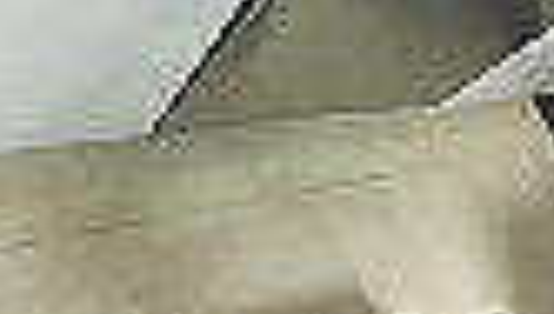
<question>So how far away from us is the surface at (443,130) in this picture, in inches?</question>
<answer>52.8 inches</answer>
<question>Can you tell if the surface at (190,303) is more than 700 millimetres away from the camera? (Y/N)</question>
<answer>Y</answer>
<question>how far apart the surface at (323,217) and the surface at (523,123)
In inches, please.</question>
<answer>27.6 inches</answer>
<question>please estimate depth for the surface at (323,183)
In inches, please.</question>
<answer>43.8 inches</answer>
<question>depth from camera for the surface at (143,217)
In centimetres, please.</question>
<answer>91.3 centimetres</answer>
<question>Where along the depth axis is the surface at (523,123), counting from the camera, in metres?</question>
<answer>1.502 metres</answer>
